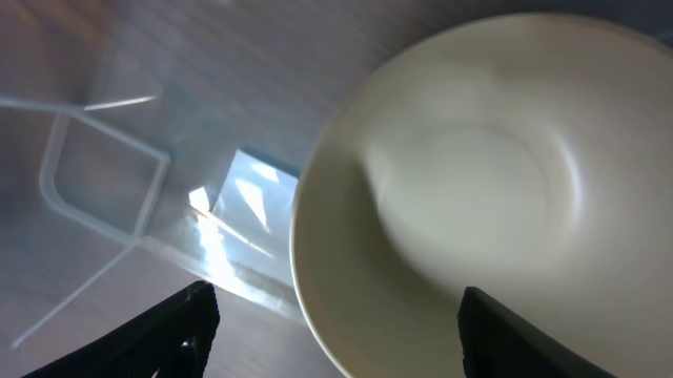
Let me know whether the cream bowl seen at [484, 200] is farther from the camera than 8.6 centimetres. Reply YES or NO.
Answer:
YES.
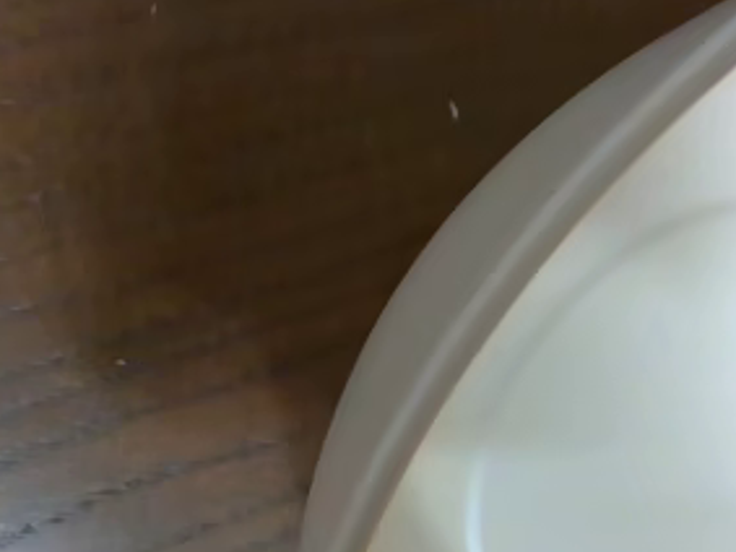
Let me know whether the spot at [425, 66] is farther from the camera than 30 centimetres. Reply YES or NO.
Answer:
NO.
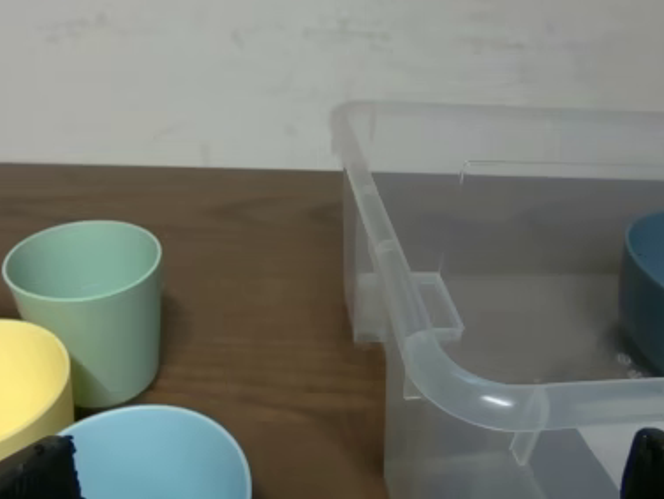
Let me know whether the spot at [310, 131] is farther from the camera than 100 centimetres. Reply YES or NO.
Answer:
NO.
